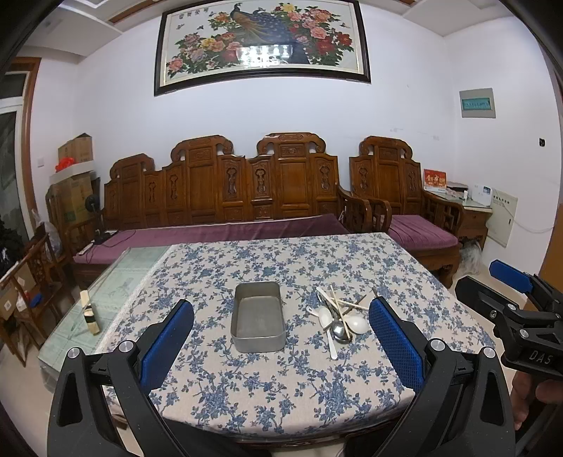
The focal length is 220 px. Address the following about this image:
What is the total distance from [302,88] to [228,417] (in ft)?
6.142

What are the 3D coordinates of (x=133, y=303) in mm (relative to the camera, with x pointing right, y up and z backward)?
(-489, -212, -574)

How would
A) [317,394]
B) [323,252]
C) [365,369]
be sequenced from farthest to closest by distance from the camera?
[323,252] → [365,369] → [317,394]

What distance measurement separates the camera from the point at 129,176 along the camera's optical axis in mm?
1508

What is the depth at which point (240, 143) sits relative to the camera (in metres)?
1.530

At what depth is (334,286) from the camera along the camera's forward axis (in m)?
0.657

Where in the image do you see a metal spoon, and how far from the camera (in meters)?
(340, 330), 0.476 meters

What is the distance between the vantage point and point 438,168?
1.554 m

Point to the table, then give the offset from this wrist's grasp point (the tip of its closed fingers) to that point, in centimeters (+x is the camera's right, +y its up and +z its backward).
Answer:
(246, 397), offset (-6.6, -26.9, -20.0)

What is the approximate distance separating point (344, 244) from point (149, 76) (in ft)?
6.754

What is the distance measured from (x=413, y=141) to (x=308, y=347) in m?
1.886

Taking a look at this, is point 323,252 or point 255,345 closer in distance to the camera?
point 255,345

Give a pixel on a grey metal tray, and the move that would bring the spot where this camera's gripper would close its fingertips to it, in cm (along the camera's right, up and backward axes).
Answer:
(258,315), offset (-6.1, -16.9, -41.9)

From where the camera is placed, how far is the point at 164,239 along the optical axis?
4.378 ft

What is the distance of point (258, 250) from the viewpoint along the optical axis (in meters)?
0.905

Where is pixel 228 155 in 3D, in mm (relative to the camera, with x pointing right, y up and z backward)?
(-399, 637, -1533)

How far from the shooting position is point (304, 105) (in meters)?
1.433

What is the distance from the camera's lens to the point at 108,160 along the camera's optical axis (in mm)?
1473

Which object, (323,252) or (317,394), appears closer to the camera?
(317,394)

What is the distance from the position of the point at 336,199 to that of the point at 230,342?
1378 mm
